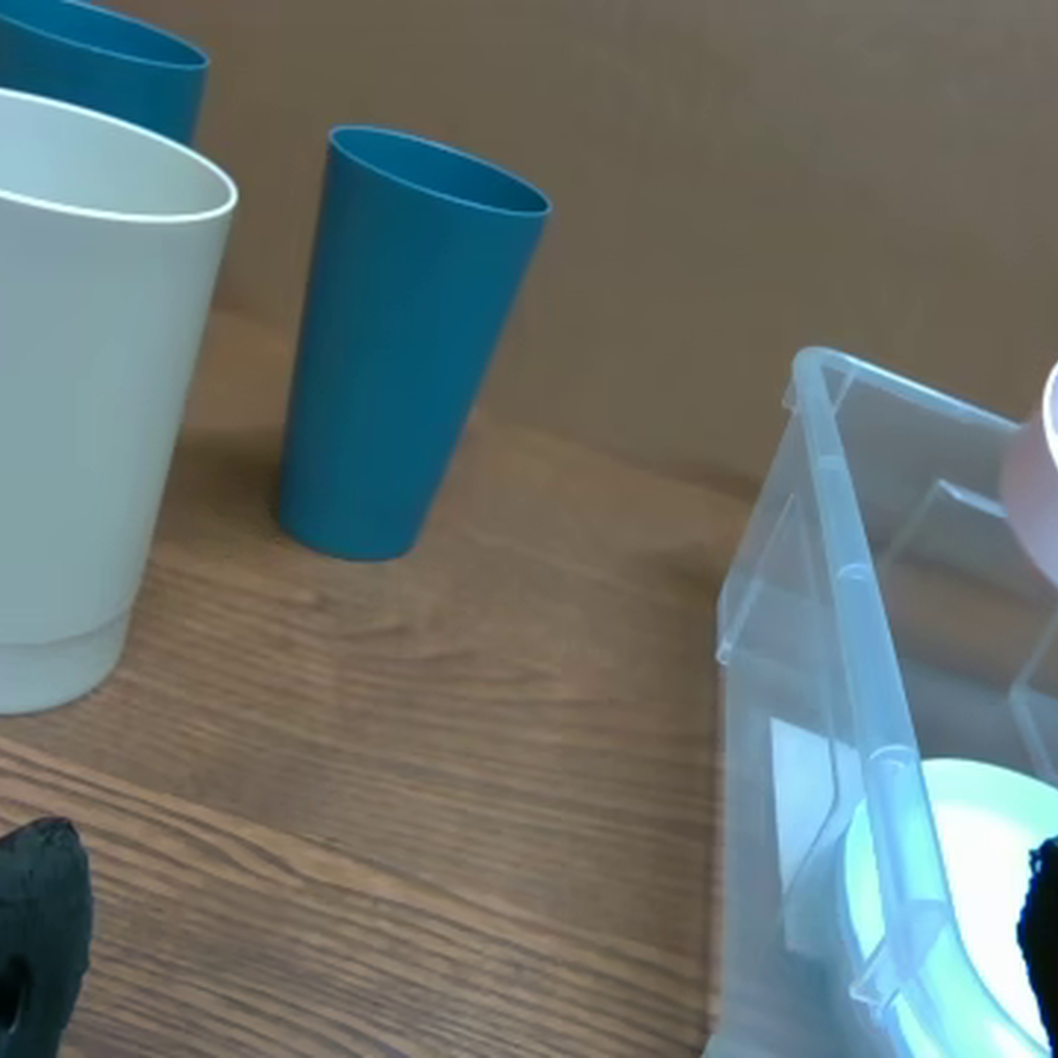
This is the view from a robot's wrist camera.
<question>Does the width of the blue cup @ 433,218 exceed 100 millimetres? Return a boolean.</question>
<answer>false</answer>
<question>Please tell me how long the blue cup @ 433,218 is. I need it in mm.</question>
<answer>180</answer>
